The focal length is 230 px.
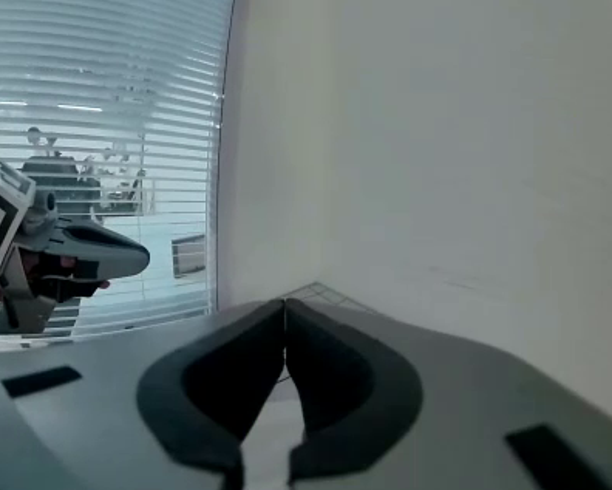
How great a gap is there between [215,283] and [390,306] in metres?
0.39

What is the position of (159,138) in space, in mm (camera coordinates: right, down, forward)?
(-281, -194, 363)

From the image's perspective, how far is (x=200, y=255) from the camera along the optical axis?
1.631ft

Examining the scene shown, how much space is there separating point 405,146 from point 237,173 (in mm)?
355

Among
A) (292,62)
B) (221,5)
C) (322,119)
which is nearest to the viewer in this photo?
(221,5)

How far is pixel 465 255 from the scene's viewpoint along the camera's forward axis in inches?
15.51

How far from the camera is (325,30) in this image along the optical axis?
19.26 inches

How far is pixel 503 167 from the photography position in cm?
31.1

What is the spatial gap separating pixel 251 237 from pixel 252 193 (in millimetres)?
97

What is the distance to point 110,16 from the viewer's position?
0.680 ft

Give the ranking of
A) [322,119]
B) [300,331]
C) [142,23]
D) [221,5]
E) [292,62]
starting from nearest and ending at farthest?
[300,331] → [142,23] → [221,5] → [292,62] → [322,119]

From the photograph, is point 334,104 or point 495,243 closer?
point 495,243

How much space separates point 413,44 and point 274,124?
1.165 ft

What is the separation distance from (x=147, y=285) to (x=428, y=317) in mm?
581

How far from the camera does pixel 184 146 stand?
0.40 metres

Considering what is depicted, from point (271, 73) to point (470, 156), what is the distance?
453 millimetres

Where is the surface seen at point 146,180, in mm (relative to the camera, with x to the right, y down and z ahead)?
(-304, -111, 372)

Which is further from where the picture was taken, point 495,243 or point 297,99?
point 297,99

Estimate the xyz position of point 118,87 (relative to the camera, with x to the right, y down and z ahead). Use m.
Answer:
(-0.342, -0.267, 0.279)

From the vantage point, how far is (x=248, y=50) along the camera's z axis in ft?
1.24

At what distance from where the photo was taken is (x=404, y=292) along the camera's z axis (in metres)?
0.51

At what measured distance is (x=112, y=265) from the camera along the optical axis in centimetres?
17.4

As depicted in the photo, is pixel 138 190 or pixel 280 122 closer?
pixel 138 190
